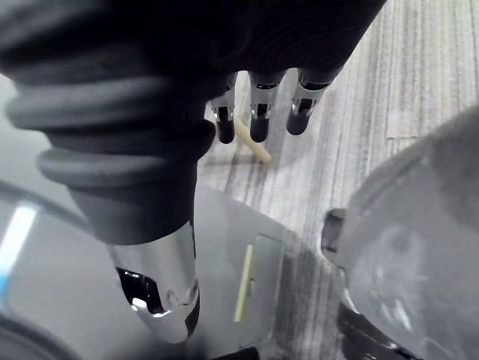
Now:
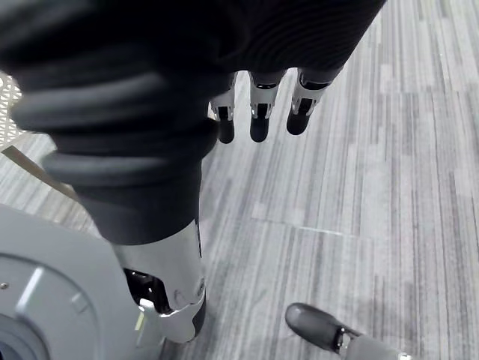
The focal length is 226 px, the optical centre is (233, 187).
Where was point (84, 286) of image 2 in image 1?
hidden
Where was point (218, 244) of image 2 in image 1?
[334, 188]
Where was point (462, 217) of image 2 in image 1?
out of view
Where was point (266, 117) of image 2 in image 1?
on the gripper
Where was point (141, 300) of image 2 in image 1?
on the gripper
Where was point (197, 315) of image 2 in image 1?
on the gripper
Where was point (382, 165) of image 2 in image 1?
out of view
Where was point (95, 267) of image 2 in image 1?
hidden
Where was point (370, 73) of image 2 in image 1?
out of view
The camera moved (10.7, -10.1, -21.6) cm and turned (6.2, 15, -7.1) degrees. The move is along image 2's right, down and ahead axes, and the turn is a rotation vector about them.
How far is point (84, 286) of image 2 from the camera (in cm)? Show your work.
Match in image 1: hidden, so can't triangulate
Depth by eye ≈ 34.5 cm
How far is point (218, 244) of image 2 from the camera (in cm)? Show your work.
Match in image 1: (334, 188)
Lens distortion: small
Without the rotation = (334, 188) rotated by (-6.2, -15, 7.1) degrees = (267, 220)
Parallax in x = 267 − 218 = 49 px
Pixels from centre = 267 − 233 = 34 px
Depth = (focal length × move right − pixels from centre × move ahead) / parallax = (226 × 10.7 − 34 × (-21.6)) / 49 = (2418.2 − (-734.4)) / 49 = 3152.6 / 49 = 64.3 cm
